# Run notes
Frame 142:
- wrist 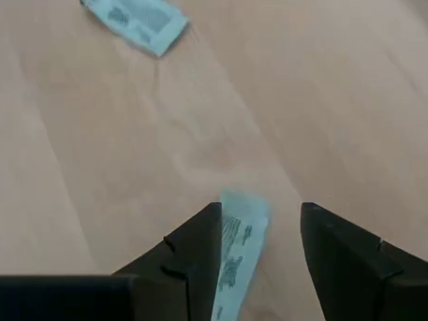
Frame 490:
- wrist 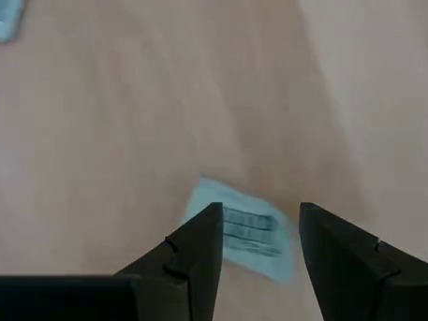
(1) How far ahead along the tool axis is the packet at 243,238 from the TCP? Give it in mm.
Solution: around 26 millimetres
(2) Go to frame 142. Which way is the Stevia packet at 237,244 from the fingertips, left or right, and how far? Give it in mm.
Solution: 8 millimetres left
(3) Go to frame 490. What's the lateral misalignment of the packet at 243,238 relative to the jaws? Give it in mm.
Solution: 4 millimetres left
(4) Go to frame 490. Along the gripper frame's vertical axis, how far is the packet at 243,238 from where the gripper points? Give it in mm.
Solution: 29 millimetres down
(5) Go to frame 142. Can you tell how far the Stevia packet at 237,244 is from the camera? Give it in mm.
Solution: around 133 millimetres
